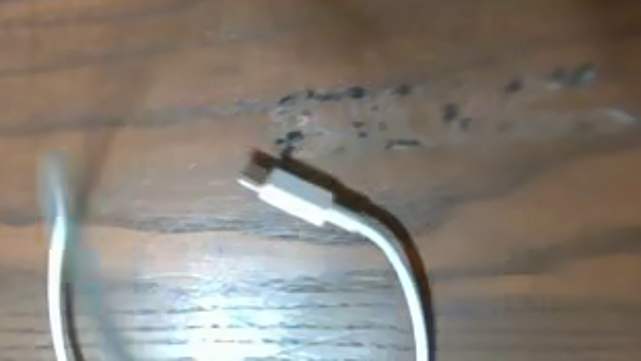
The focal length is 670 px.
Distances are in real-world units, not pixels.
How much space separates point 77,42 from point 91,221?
50 millimetres

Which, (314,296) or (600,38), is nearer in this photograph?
(600,38)

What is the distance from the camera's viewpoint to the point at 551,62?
0.161m

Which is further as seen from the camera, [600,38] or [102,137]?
[102,137]

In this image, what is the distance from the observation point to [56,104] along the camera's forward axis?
17.9 centimetres

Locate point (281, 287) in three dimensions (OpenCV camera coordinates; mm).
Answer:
(-11, 29, 182)

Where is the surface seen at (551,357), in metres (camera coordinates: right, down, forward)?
(0.058, 0.045, 0.176)

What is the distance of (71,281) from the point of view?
19.0 cm

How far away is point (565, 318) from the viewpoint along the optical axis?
0.173 m

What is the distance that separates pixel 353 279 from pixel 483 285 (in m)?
0.032

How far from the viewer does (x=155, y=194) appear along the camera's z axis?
18.1cm

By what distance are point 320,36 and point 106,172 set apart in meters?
0.069

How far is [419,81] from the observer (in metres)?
0.166

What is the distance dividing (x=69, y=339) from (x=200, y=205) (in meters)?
0.063

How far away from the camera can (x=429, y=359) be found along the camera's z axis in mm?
180

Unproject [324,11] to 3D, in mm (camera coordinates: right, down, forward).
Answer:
(0, -40, 165)

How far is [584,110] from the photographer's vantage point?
163mm

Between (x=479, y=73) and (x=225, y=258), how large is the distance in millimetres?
80

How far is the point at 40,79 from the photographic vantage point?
178 mm

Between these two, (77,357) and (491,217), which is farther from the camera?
(77,357)

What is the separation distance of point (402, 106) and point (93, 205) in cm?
8.9
